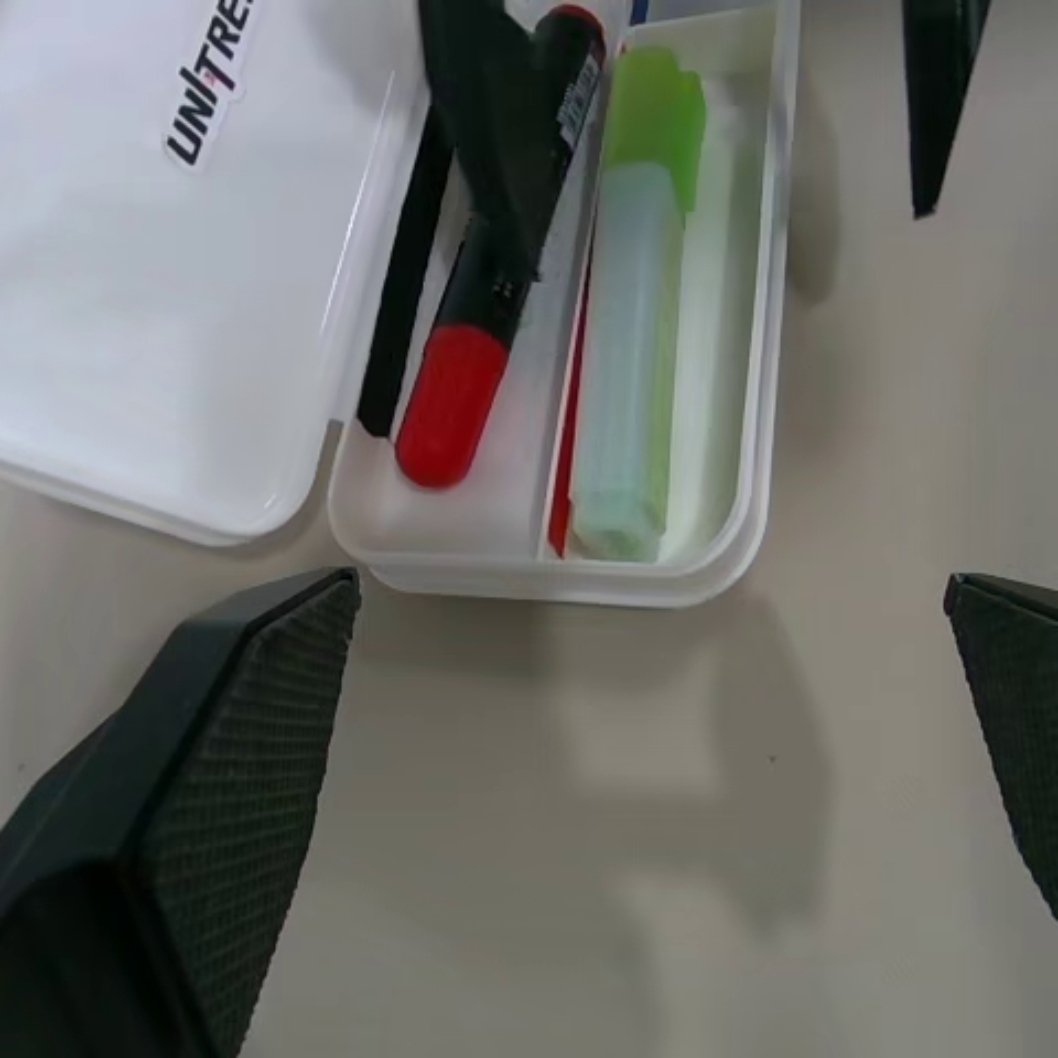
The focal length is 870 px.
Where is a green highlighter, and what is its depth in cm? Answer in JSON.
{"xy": [655, 126], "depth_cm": 17.1}
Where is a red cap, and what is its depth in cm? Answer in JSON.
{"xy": [463, 362], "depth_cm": 16.3}
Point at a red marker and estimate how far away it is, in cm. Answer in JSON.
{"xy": [483, 298], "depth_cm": 16.6}
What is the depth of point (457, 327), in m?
0.164
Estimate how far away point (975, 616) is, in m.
0.096
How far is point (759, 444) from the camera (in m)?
0.149
